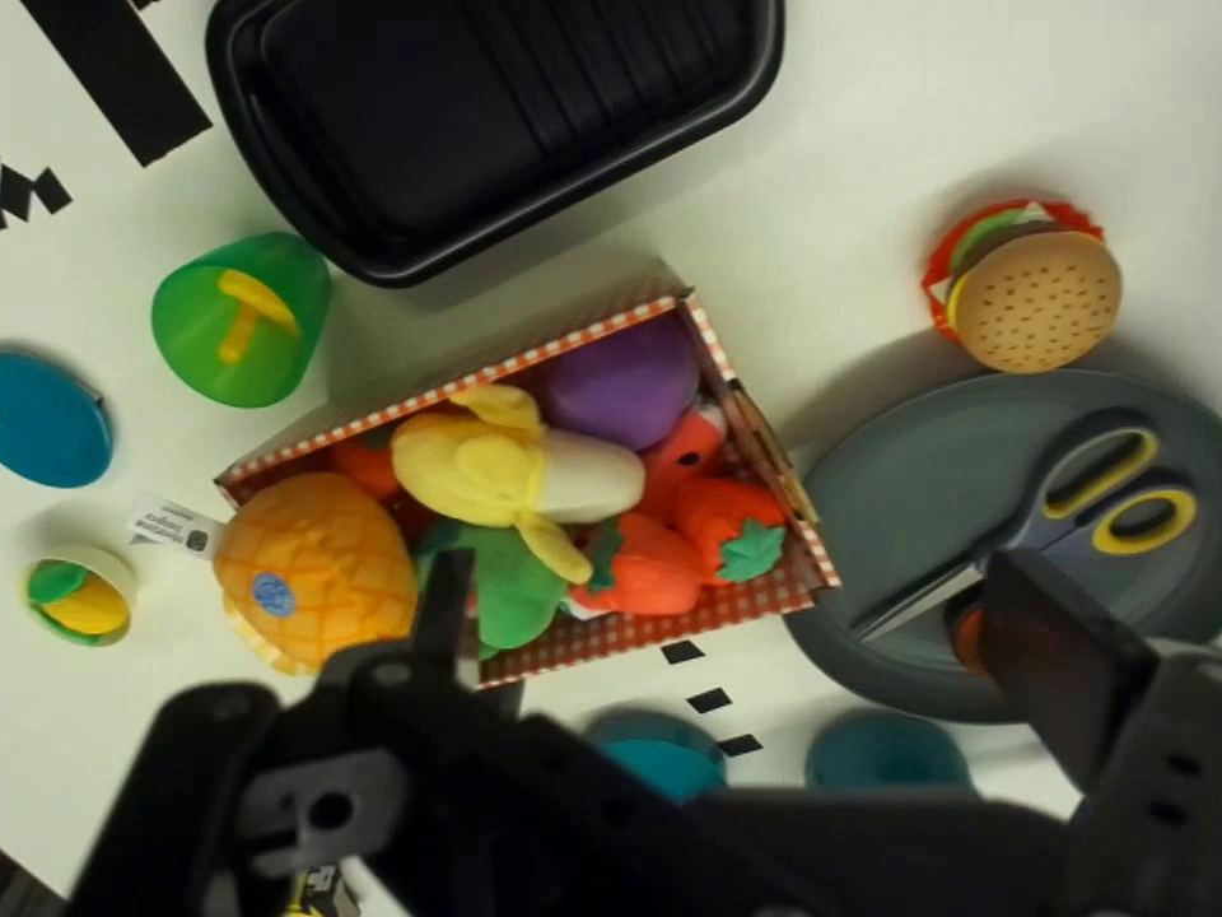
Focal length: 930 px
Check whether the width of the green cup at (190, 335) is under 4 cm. nope
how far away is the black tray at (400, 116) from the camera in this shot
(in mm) 456 mm
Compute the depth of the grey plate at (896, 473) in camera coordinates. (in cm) 52.1 cm
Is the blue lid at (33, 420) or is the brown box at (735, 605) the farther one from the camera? the blue lid
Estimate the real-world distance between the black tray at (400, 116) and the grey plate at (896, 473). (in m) 0.326 m
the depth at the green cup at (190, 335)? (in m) 0.461 m
